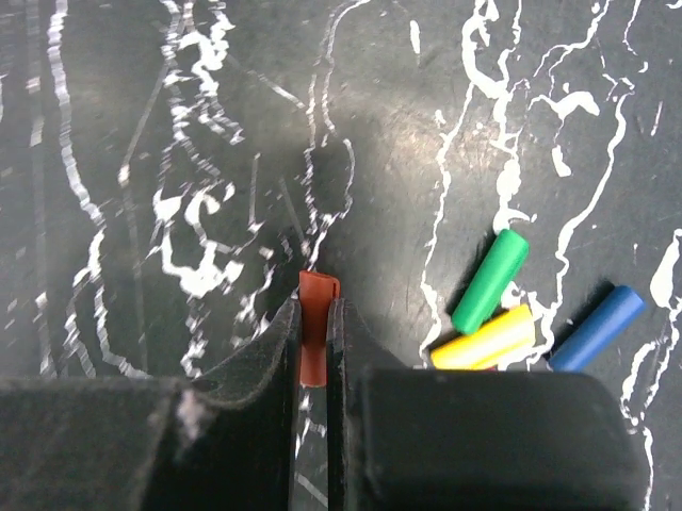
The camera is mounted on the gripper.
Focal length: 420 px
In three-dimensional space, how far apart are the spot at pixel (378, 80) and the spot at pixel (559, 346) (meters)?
About 0.125 meters.
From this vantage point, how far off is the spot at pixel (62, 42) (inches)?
Roughly 5.6 inches from the viewpoint.
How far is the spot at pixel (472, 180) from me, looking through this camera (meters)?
It's roughly 0.154 meters from the lens.
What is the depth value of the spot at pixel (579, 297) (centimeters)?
Somewhere near 16.5 centimeters.
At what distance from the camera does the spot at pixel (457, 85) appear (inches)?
Estimated at 5.8 inches.
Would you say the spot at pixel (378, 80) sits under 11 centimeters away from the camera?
Nope
